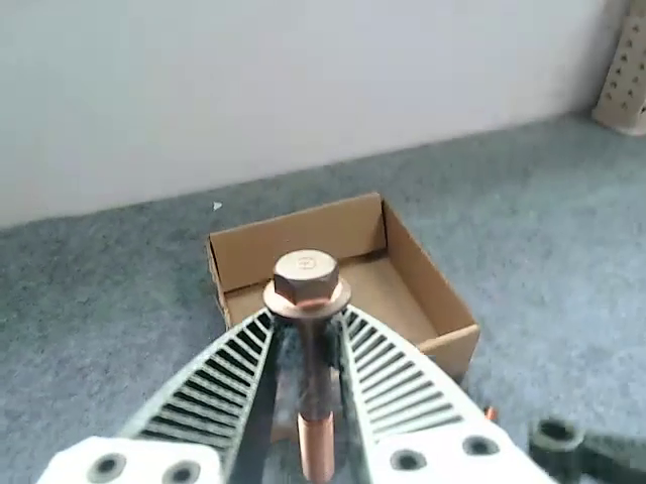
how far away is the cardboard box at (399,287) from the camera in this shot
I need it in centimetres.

38.6 centimetres

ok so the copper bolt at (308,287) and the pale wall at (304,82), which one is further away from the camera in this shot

the pale wall

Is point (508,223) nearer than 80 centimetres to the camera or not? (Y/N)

Y

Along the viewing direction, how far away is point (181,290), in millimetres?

390 millimetres

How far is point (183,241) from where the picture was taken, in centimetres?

43.5 centimetres

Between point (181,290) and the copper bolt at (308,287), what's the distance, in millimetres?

307 millimetres

